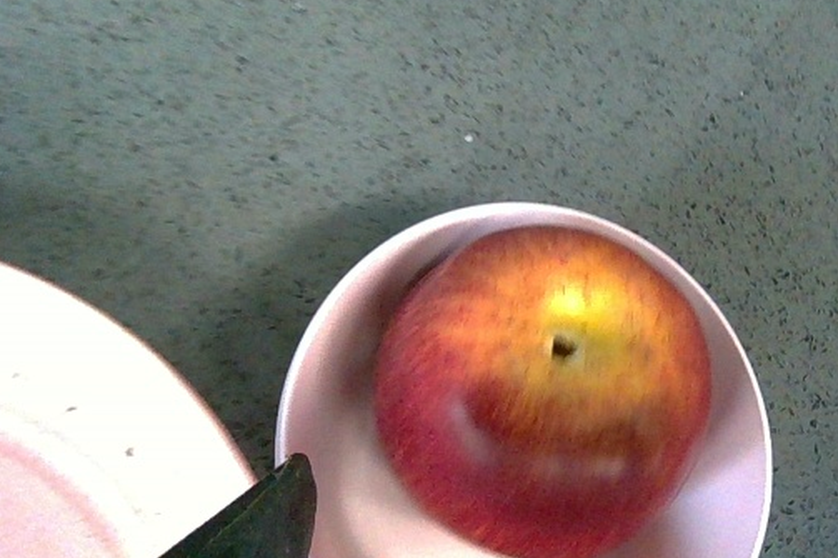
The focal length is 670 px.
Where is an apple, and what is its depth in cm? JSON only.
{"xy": [542, 375], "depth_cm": 13.3}
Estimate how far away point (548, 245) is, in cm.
14.6
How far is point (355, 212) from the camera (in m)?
0.204
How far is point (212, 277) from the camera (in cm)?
18.7
